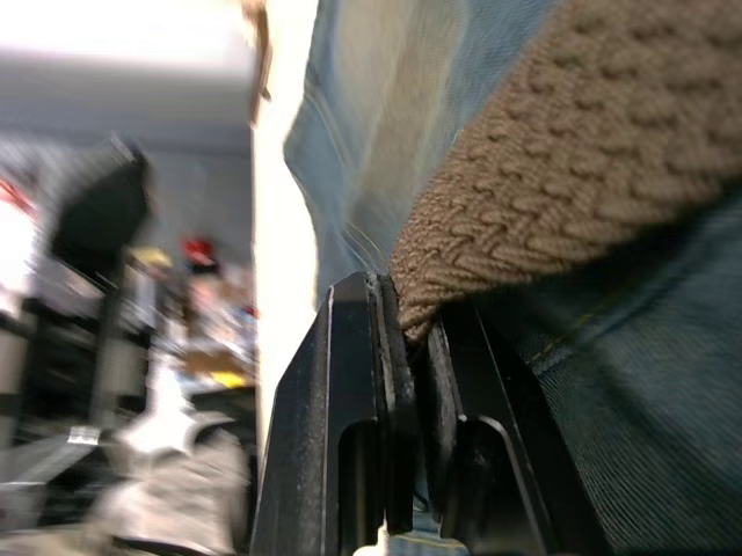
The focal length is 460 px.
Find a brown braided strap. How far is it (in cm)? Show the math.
Pixel: (526, 173)
Edges: (523, 60), (610, 247)
Span in pixels = sqrt((610 - 523)^2 + (247 - 60)^2) = 206 px
Physical span: about 3.0 cm
Distance = focal length * physical span / span in pixels = 460 * 3.0 / 206 = 6.7 cm
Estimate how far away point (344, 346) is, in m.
0.063
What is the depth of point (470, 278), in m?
0.067
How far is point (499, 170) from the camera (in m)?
0.065
